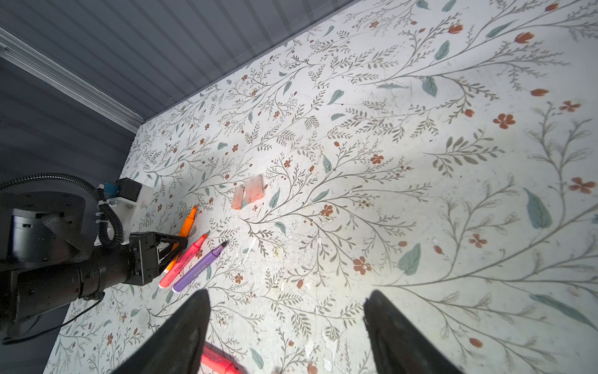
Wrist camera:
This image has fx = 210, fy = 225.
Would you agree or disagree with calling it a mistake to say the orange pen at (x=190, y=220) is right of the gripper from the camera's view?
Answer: Agree.
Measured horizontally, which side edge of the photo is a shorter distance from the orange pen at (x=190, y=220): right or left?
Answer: Left.
